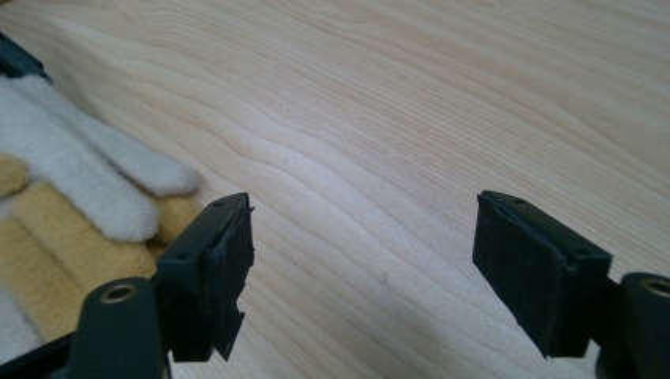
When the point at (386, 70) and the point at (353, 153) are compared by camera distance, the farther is the point at (386, 70).
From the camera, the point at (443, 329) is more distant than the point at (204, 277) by 6.2 centimeters.
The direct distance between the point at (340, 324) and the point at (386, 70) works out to 14.6 centimeters.
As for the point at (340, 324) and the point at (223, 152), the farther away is the point at (223, 152).
